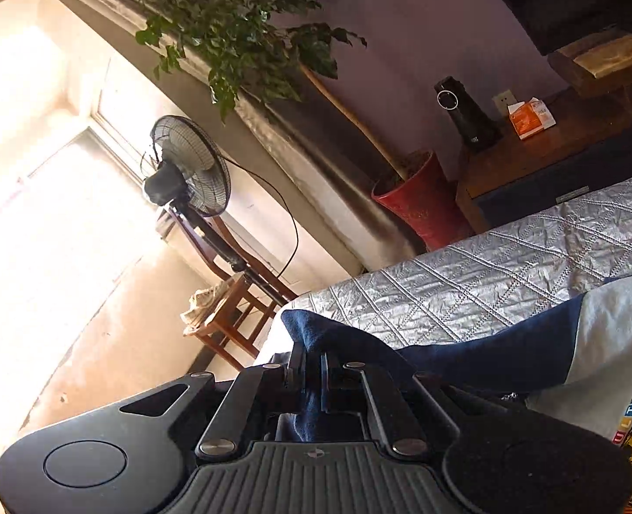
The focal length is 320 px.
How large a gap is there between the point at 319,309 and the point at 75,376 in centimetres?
212.4

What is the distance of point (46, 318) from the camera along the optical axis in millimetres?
1716

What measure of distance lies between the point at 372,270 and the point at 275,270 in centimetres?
45.7

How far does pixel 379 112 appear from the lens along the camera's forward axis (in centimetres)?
122.3

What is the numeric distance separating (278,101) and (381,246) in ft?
2.158

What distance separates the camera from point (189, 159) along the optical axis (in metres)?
1.051

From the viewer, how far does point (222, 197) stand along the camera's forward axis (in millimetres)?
1130

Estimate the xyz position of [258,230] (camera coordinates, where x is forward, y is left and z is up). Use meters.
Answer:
(1.356, 0.241, 0.111)

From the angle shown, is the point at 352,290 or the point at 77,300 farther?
the point at 77,300

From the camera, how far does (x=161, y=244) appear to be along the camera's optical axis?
7.805ft

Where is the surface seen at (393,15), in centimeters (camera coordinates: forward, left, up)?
(91.8, -27.9, 87.7)

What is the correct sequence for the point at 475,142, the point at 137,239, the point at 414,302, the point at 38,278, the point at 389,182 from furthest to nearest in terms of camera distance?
the point at 137,239 → the point at 38,278 → the point at 389,182 → the point at 475,142 → the point at 414,302

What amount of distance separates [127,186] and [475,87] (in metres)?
2.567

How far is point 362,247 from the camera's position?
4.169 ft

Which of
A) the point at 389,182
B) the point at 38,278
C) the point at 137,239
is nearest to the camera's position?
the point at 389,182

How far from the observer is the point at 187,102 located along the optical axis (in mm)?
1040

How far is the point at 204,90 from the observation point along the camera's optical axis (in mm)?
1071

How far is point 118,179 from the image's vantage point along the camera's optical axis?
233.7 centimetres

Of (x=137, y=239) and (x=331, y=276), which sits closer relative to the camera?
(x=331, y=276)

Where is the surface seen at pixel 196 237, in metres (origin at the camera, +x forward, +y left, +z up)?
(1.710, 0.657, 0.111)

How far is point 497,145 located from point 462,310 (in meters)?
0.752

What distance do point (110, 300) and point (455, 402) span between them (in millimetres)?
2537

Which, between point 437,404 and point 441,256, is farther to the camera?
point 441,256
